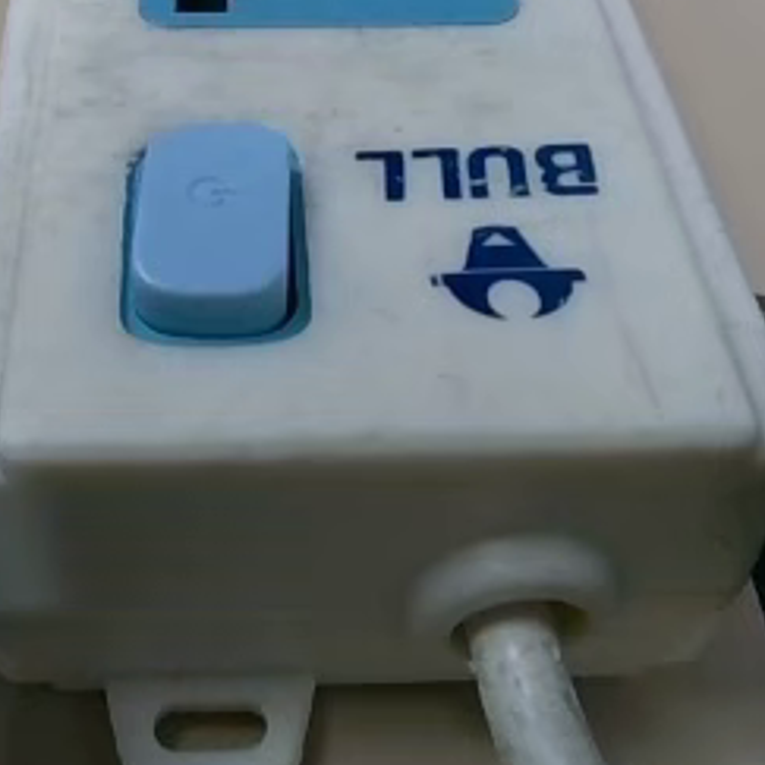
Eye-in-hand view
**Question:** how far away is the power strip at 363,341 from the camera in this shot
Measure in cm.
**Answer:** 7.6 cm.

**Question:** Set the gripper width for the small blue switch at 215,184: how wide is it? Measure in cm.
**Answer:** 1.0 cm.

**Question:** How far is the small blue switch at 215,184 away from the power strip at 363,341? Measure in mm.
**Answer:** 14 mm.

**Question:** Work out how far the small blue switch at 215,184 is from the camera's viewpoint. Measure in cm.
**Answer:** 8.0 cm.

